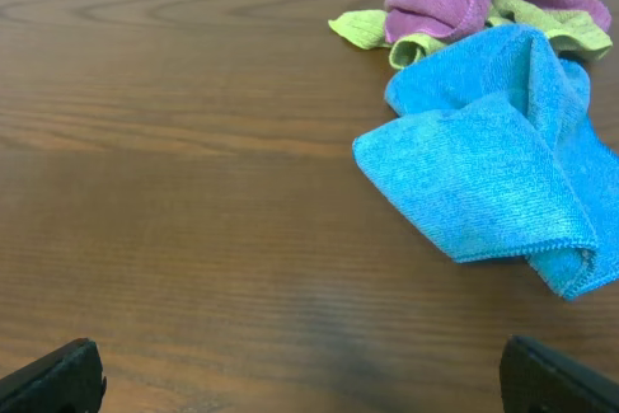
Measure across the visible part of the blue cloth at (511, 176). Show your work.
Real span: about 18.8 cm
Endpoints: (430, 57), (589, 290)
Span in the image = sqrt((589 - 430)^2 + (290 - 57)^2) = 282 px
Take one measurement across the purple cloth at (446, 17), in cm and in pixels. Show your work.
Real span: about 8.3 cm
Endpoints: (388, 17), (486, 17)
Span in the image = 486 - 388 = 98 px
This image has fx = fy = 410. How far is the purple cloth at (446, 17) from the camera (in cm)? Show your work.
Depth = focal length * real span / span in the image = 410 * 8.3 / 98 = 34.7 cm
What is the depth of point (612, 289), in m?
0.235
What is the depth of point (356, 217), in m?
0.276
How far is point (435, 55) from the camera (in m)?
0.304
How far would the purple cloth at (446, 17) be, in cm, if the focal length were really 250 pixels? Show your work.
Depth = focal length * real span / span in the image = 250 * 8.3 / 98 = 21.2 cm
